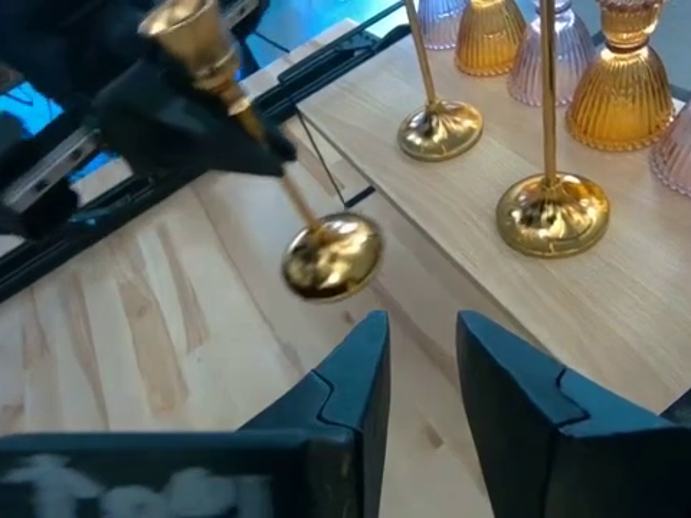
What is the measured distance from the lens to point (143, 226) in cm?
68.6

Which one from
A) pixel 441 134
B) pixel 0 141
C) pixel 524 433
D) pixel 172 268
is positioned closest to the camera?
pixel 524 433

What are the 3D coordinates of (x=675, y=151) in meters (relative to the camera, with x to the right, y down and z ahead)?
(0.193, -0.063, 0.254)

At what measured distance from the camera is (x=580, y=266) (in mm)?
255

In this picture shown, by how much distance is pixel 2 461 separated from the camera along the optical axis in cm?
3.5

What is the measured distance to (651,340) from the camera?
219mm

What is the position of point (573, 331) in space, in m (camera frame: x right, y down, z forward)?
(0.120, 0.038, 0.236)

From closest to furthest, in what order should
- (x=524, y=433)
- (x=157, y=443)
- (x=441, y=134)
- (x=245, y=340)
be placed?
(x=157, y=443) → (x=524, y=433) → (x=441, y=134) → (x=245, y=340)

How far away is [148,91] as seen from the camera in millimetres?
210

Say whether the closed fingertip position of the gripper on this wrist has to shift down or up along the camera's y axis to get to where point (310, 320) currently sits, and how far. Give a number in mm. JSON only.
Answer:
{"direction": "down", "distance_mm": 44}

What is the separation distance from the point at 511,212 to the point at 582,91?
0.101m

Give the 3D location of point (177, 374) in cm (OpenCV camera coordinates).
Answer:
(-17.3, 12.0, 50.2)

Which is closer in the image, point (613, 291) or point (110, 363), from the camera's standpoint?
point (613, 291)

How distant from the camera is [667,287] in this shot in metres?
0.231

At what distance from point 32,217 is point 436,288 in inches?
13.01

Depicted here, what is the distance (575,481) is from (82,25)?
249 millimetres

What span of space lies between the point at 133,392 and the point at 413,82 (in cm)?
42.1

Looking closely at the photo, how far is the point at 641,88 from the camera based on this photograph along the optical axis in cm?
27.3

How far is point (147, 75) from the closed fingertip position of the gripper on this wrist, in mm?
176

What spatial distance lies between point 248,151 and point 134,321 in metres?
0.426

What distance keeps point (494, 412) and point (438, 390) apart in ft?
1.086

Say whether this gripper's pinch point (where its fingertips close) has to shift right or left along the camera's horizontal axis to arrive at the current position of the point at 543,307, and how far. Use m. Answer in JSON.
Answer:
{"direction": "right", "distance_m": 0.089}

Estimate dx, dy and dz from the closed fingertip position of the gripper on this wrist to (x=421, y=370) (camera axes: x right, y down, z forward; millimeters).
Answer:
(47, 81, 302)

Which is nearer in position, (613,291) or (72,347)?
(613,291)

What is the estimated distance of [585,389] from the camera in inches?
2.56

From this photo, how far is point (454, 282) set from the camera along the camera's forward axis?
450mm

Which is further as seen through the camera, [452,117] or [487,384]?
[452,117]
